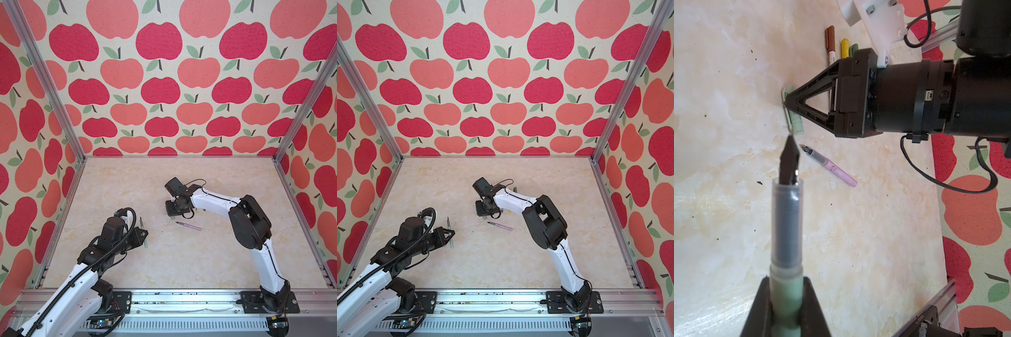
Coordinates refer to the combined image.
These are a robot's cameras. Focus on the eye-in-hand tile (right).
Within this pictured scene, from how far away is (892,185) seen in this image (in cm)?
48.4

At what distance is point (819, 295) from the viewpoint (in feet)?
0.87

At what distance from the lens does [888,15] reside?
209mm

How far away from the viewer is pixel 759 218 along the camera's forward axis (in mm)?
205

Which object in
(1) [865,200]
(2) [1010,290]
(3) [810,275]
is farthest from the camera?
(2) [1010,290]

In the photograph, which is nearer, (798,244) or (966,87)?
(798,244)

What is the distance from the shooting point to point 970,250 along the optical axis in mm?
750

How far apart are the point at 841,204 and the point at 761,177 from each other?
14.7 cm

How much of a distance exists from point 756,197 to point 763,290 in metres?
0.14

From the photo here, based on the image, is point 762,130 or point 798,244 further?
point 762,130

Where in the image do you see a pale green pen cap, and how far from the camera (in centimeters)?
(794,122), 26.2 centimeters

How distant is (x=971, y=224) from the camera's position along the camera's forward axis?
75.4 cm

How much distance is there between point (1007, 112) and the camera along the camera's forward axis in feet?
0.58

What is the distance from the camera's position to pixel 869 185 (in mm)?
405

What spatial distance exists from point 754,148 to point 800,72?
132 millimetres

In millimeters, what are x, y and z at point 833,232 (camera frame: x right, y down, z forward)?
(-16, 83, 304)

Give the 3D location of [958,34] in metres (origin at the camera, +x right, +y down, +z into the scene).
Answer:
(0.075, -0.085, 0.170)

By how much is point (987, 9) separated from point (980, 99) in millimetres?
52
